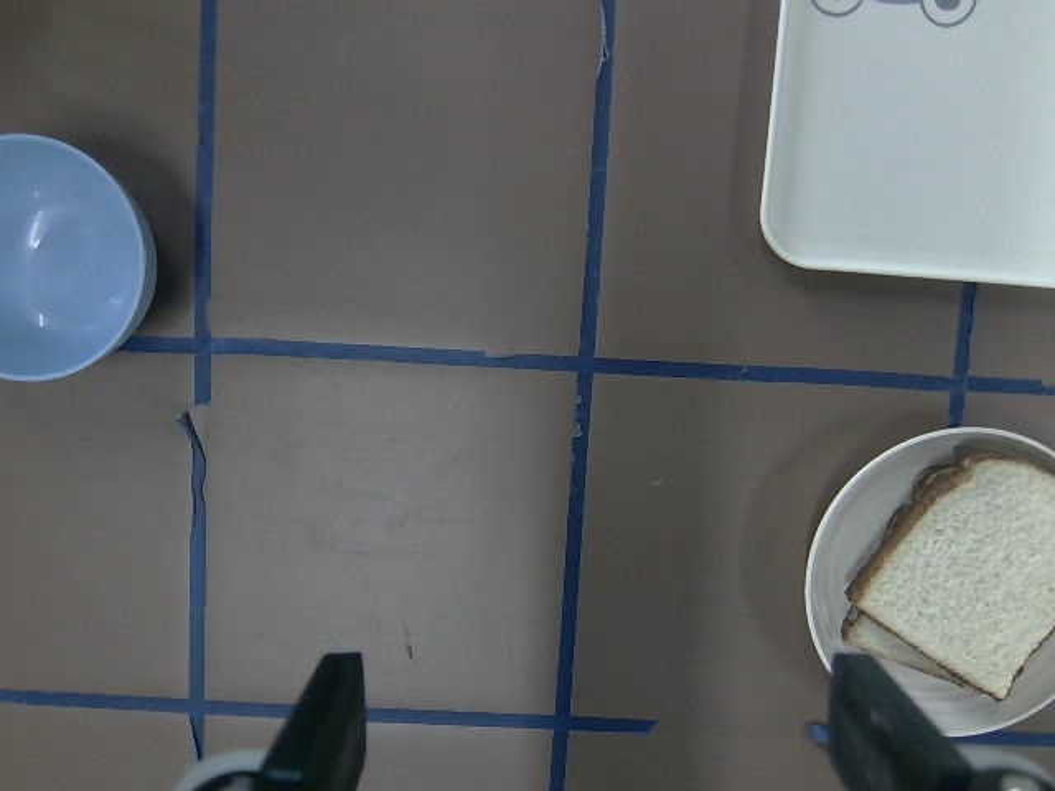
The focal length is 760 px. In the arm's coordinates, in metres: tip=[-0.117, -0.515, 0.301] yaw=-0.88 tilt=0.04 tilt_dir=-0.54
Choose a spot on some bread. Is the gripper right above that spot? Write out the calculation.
Bread: pixel (958, 580)
Going straight down, the gripper lands at: (537, 437)
Error right in the image ~ 0.254 m
Error up in the image ~ -0.090 m
Image right, in the arm's axes = (cos(yaw), sin(yaw)) = (cos(-0.88), sin(-0.88)) = (0.637, -0.771)
Image up, in the arm's axes = (-sin(yaw), cos(yaw)) = (0.771, 0.637)
Move = error right * image right + error up * image up = 0.254 * (0.637, -0.771) + (-0.090) * (0.771, 0.637) = (0.092, -0.253) m
Goal = tip + move = (-0.117, -0.515) + (0.092, -0.253) = (-0.025, -0.768) m
Distance to move = sqrt(0.092**2 + (-0.253)**2) = 0.269 m
Lined up (within 0.02 m)? 0.269 >= 0.02, so no
